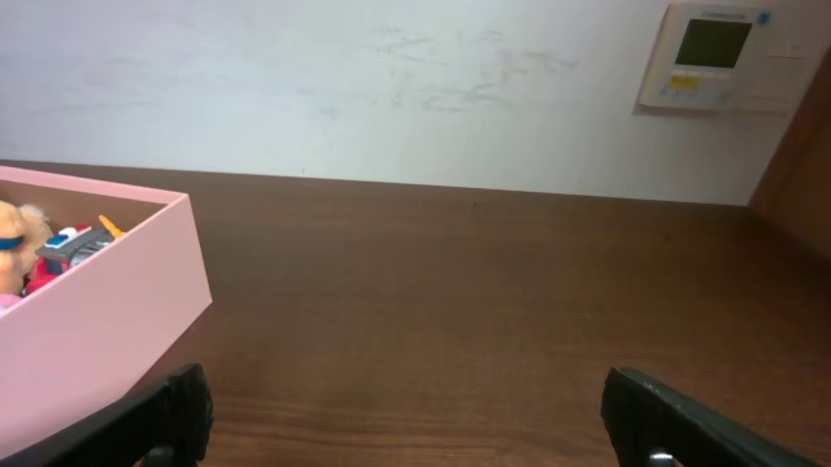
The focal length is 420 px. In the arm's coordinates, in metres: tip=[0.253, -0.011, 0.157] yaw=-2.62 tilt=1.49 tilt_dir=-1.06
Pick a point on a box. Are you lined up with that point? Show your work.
Box: pixel (91, 330)
Where the gripper would land if lowered vertically: below the picture
Offset right in the picture ≈ -0.180 m
Offset up in the picture ≈ 0.118 m
Picture right, in the arm's axes = (cos(yaw), sin(yaw)) = (cos(-2.62), sin(-2.62)) = (-0.867, -0.498)
Picture up, in the arm's axes = (-sin(yaw), cos(yaw)) = (0.498, -0.867)
Move = offset right × picture right + offset up × picture up = -0.180 × (-0.867, -0.498) + 0.118 × (0.498, -0.867) = (0.215, -0.013) m
New position = tip + move = (0.253, -0.011) + (0.215, -0.013) = (0.468, -0.024) m
Length of the move = √(0.215² + (-0.013)²) = 0.215 m
Lined up (within 0.02 m)? 0.215 ≥ 0.02, so no
